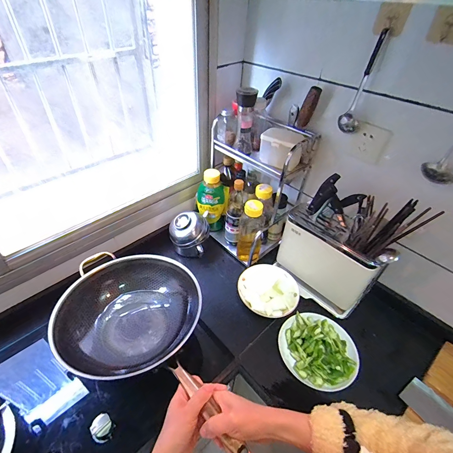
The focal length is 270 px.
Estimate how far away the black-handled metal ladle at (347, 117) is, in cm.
63.0
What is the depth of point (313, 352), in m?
0.68
